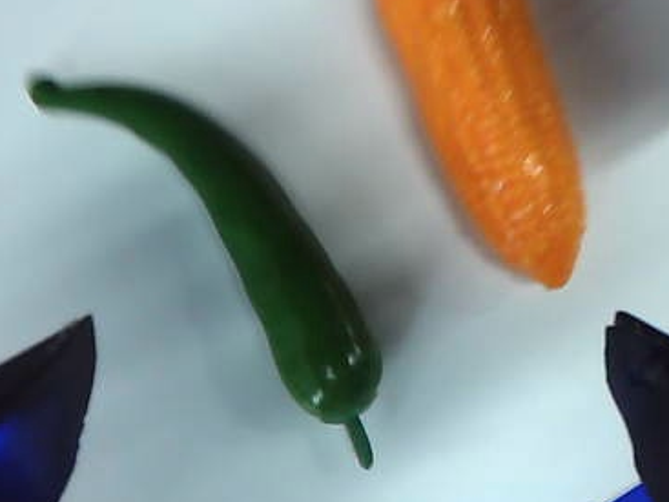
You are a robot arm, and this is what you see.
### For the glossy dark-green cucumber at pixel x=241, y=238, what's the left/right correction for the gripper (centimeters)? Tell me briefly.
Approximately 4 cm to the left.

